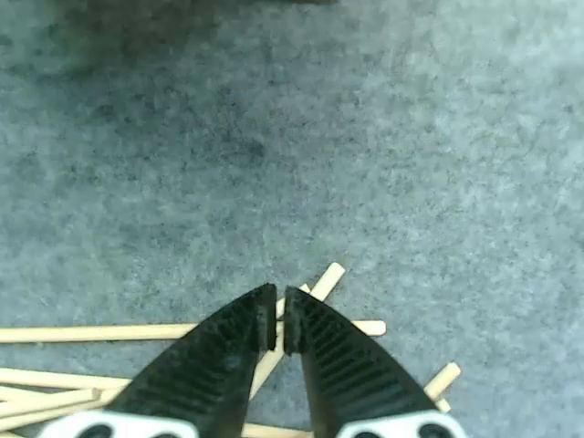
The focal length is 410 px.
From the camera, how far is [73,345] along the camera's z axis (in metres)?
0.17

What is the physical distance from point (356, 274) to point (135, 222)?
86mm

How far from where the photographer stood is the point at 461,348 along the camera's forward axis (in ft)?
0.53

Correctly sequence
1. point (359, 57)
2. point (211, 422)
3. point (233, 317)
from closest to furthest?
1. point (211, 422)
2. point (233, 317)
3. point (359, 57)

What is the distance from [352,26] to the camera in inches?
5.66

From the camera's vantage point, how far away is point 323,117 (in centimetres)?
14.7

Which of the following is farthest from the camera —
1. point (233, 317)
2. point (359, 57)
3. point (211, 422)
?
point (359, 57)

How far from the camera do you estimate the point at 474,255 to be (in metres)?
0.15

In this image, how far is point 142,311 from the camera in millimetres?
165

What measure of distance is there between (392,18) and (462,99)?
0.04 metres

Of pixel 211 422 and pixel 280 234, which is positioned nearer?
pixel 211 422

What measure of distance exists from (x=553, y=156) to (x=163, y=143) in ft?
0.46

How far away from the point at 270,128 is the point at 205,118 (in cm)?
2.4

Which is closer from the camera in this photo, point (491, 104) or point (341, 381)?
point (341, 381)

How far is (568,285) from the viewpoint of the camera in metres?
0.15

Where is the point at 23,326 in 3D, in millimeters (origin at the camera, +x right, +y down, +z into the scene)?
(-115, 44, 169)

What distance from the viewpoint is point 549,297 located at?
0.509ft

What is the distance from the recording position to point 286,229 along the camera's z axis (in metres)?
0.15

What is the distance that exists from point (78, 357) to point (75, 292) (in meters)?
0.03

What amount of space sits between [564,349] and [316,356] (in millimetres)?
115

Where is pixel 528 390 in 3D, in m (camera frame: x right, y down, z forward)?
(0.089, 0.067, 0.162)

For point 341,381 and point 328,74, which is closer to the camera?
point 341,381

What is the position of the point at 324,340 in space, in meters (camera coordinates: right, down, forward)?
(0.005, 0.031, 0.104)
